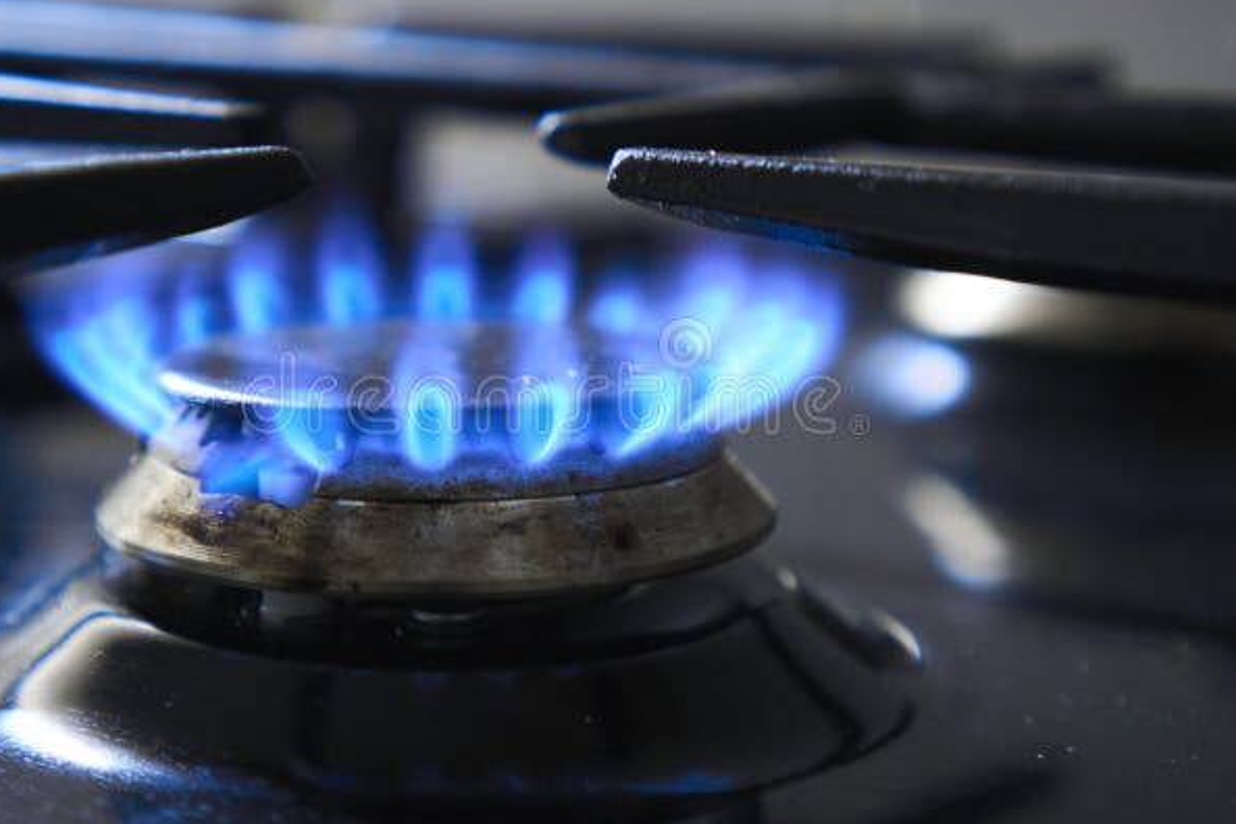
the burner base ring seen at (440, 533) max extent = 70 mm.
